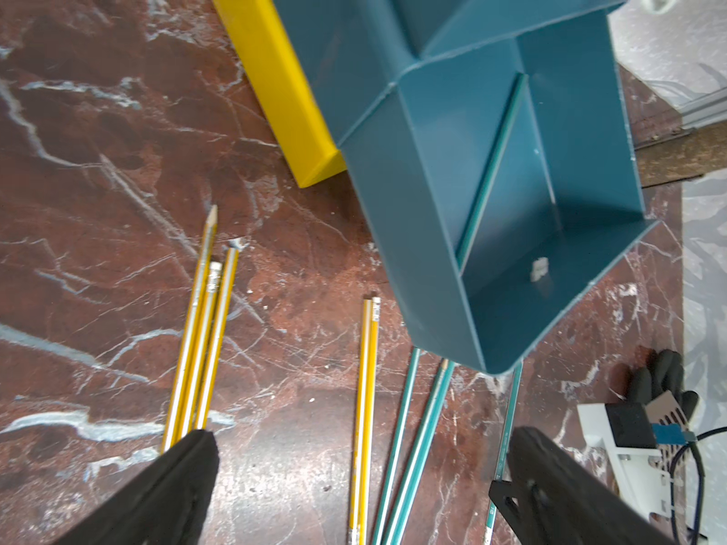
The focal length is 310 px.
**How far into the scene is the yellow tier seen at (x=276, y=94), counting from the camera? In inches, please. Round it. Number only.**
8

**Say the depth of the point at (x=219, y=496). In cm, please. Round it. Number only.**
21

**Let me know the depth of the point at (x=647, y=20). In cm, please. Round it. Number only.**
45

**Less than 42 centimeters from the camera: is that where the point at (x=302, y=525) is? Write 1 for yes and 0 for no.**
1

